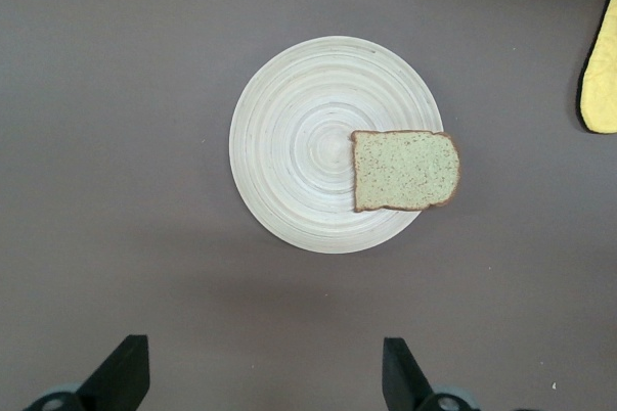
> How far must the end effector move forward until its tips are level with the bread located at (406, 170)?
38.4 cm
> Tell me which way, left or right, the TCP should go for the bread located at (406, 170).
right
